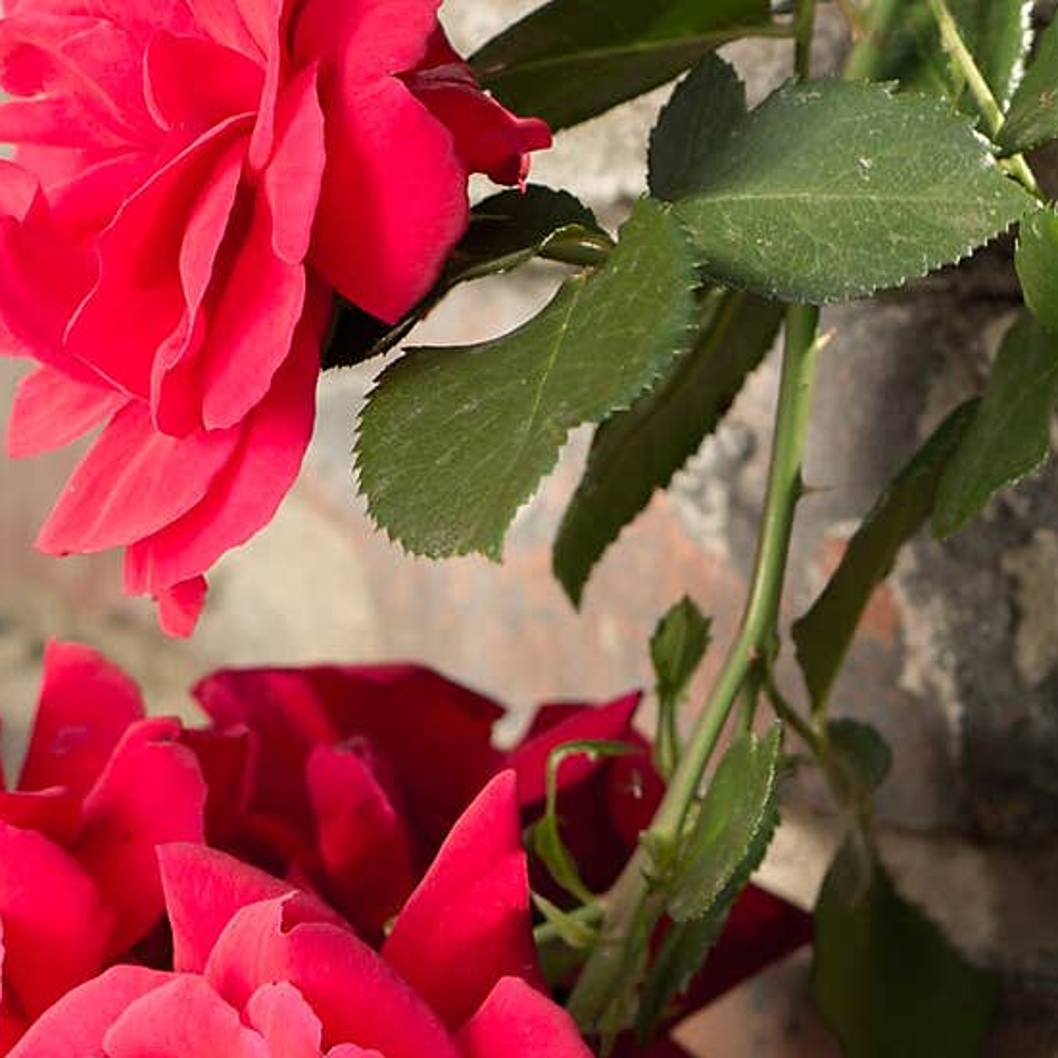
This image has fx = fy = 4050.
From the look of it, the point at (409, 100) is 39.3cm from the camera.
The z-distance from the camera to the thorny stem at (865, 54) is 43.6cm.
The green stem at (722, 696) lies at roughly 43.1cm from the camera.
The distance between the lens and the pink rose at (227, 162) is 40.0cm.
The thorny stem at (865, 54) and the green stem at (722, 696) are 7.1cm apart.
From the lens, the point at (248, 1020) is about 40.0cm away.
The distance from the camera to the point at (233, 429) comes out to 40.3cm.
The 3D distance between the pink rose at (227, 162) and the point at (248, 1020) comes to 8.5cm.
